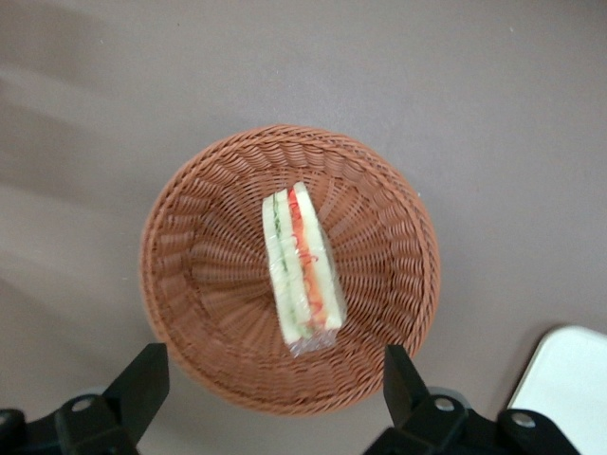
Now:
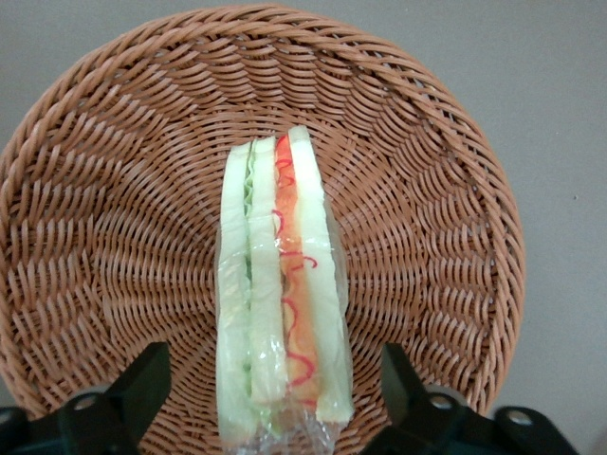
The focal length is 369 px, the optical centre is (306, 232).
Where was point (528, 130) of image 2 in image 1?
[440, 154]
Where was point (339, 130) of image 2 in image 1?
[323, 176]
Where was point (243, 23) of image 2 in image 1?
[261, 138]
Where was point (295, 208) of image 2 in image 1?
[303, 231]
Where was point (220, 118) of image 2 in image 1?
[253, 180]
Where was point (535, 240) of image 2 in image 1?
[457, 220]
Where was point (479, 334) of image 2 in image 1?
[419, 282]
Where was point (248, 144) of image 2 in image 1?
[272, 196]
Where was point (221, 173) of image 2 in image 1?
[258, 212]
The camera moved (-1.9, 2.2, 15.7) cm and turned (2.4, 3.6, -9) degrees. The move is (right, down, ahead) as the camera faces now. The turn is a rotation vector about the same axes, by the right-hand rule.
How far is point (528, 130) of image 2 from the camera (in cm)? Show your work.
Match in image 1: (440, 154)
Lens distortion: small
Corrected for the turn = (440, 154) rotated by (-2.4, -3.6, 9) degrees = (423, 191)
Shift in x = 423 - 528 = -105 px
Pixels from centre = 423 - 306 = 117 px
Depth = (focal length * move right - pixels from centre * move ahead) / shift = (369 * (-1.9) - 117 * 15.7) / (-105) = (-701.1 - 1836.9) / (-105) = -2538 / (-105) = 24.2 cm
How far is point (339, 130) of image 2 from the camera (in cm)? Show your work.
Match in image 1: (323, 176)
Lens distortion: small
Corrected for the turn = (323, 176) rotated by (-2.4, -3.6, 9) degrees = (307, 193)
Shift in y = 193 - 130 = 63 px
Pixels from centre = 193 - 232 = -39 px
Depth = (focal length * move down - pixels from centre * move ahead) / shift = (369 * 2.2 - (-39) * 15.7) / 63 = (811.8 - (-612.3)) / 63 = 1424.1 / 63 = 22.6 cm
